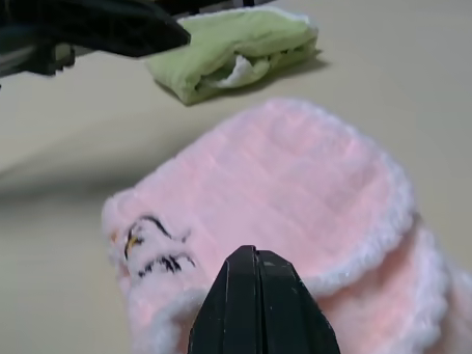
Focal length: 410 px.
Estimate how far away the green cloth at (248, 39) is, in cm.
42.0
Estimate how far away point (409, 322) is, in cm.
11.0
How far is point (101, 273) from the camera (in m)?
0.23
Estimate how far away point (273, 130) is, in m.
0.17
